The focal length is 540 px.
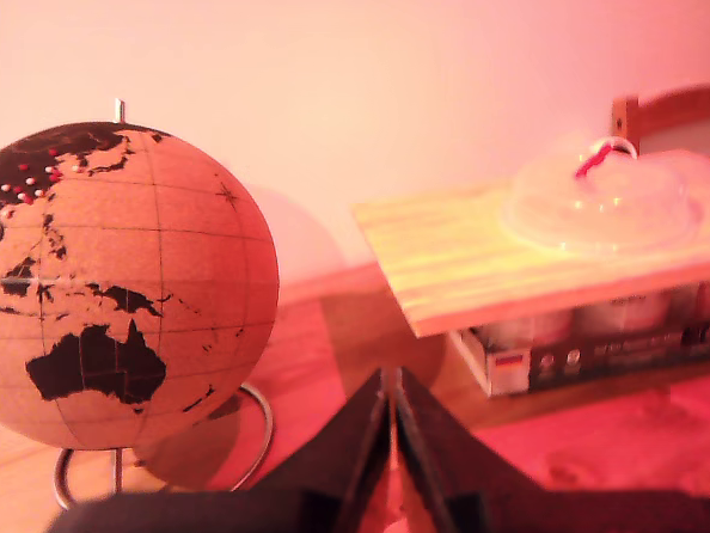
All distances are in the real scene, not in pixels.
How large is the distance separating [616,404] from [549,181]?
0.23 meters

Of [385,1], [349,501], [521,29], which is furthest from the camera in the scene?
[521,29]

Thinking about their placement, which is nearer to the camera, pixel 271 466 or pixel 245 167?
pixel 271 466

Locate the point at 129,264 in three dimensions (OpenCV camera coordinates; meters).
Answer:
(-0.138, -0.001, 0.339)

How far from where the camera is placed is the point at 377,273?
2.636 feet

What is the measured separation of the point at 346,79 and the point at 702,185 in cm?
45.1

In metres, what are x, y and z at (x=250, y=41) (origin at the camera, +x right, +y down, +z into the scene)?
(-0.126, -0.272, 0.664)

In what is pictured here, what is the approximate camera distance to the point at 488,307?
0.43 m

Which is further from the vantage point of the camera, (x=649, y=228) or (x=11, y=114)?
(x=11, y=114)

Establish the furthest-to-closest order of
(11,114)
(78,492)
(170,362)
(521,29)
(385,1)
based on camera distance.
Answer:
(521,29) → (385,1) → (11,114) → (78,492) → (170,362)

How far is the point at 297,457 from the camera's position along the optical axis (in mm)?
89

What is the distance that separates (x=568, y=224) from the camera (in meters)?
0.51

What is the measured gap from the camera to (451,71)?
2.487 feet

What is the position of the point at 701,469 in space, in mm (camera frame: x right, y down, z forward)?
(282, 166, 430)

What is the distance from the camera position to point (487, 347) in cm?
52.0

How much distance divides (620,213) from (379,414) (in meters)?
0.47

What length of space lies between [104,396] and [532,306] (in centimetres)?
31.8

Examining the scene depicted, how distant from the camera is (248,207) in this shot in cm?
42.9

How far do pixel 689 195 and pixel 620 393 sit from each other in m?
0.24

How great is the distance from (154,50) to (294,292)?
1.141 ft

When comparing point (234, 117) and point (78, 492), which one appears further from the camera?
point (234, 117)

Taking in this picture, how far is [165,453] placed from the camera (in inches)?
20.37

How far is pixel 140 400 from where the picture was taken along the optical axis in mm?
364
